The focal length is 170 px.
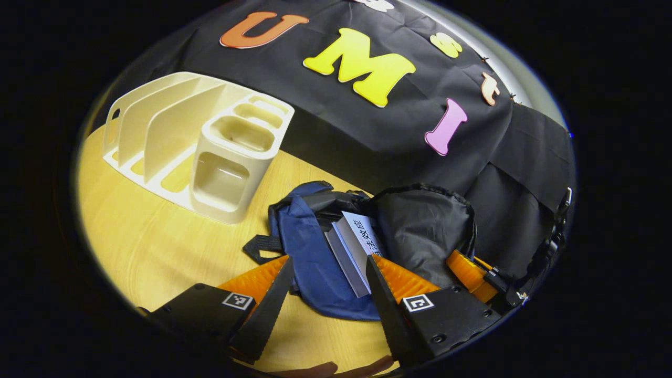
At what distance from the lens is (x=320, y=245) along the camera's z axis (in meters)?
0.277

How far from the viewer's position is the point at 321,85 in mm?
437

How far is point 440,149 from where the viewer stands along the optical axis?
0.560m

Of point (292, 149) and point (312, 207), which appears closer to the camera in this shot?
point (312, 207)

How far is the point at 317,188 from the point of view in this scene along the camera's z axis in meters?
0.475

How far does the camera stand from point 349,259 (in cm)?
25.5

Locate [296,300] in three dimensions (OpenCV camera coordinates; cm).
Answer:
(-5.5, 17.9, 18.9)

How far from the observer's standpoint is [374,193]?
0.734 metres

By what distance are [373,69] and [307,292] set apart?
2.317 ft

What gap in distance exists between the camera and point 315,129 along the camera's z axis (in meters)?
0.520

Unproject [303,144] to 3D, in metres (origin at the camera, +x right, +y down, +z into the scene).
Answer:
(-0.110, -0.184, 0.548)

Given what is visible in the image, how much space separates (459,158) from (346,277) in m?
0.682

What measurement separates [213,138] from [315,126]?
0.422 m

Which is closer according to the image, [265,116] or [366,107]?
[265,116]

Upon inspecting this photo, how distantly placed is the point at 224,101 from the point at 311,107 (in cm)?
29.4

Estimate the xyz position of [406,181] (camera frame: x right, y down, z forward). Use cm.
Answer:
(31.9, -4.8, 69.1)

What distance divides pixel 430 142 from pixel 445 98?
23.9 centimetres

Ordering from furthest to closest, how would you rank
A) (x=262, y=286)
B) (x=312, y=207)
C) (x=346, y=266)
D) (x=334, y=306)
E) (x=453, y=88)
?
(x=453, y=88) → (x=312, y=207) → (x=346, y=266) → (x=334, y=306) → (x=262, y=286)

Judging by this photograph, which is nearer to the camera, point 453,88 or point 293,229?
point 293,229

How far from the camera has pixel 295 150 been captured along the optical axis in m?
0.559

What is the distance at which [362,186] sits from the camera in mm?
701

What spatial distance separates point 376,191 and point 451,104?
0.566 m

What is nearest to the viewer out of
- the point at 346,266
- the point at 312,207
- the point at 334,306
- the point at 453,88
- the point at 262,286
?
the point at 262,286
